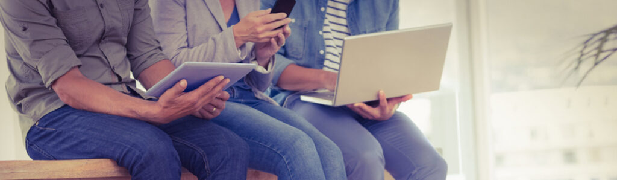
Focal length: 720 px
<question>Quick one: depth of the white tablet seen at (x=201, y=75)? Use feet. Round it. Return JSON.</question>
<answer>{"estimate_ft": 5}</answer>
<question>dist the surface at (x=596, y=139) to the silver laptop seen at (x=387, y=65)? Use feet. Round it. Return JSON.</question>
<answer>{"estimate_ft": 5}</answer>
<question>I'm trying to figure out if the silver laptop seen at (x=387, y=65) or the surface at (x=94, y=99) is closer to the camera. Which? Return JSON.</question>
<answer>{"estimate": "surface at (x=94, y=99)"}</answer>
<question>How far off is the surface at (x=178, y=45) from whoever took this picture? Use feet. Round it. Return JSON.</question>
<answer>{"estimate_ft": 7}</answer>
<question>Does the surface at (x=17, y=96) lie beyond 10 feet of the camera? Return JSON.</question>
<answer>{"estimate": false}</answer>
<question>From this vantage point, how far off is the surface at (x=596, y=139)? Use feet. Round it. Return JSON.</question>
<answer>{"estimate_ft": 10}</answer>
